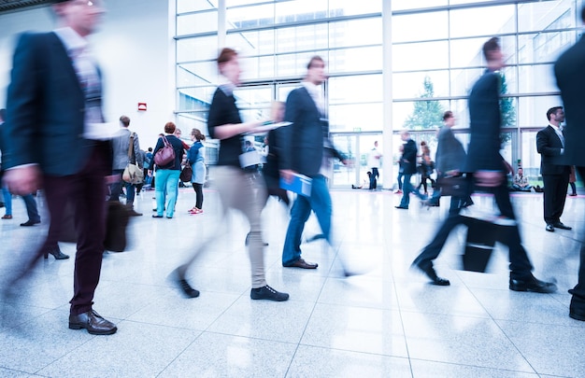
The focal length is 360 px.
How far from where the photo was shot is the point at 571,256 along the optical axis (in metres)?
3.41

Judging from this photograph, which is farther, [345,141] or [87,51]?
[345,141]

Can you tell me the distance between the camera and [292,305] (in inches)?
88.7

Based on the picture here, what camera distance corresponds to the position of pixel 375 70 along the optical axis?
43.4ft

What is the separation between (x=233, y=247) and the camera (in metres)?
3.91

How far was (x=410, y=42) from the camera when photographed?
12961mm

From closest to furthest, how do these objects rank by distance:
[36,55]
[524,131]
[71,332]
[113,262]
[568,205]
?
[36,55]
[71,332]
[113,262]
[568,205]
[524,131]

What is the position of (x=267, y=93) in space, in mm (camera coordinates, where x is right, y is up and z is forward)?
(-1020, 3926, 14711)

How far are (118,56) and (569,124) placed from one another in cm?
1643

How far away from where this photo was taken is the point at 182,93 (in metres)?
15.0

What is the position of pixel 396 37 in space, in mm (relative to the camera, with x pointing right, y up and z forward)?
(3832, 5567, 13133)

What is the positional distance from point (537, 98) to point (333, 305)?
1376 centimetres

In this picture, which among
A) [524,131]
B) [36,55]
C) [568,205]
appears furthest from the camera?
[524,131]

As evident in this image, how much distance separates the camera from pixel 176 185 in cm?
619

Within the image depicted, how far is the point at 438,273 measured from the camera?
9.73ft

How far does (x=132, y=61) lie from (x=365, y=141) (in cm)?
1000

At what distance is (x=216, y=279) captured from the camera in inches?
110

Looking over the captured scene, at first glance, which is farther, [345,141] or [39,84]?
[345,141]

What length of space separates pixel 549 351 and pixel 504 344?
185 mm

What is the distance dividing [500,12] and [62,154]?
15.0 metres

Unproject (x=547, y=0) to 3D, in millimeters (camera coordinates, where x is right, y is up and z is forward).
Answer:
(8685, 6438, 12180)

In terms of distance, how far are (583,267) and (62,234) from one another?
2644 millimetres

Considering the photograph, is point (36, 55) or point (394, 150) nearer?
point (36, 55)
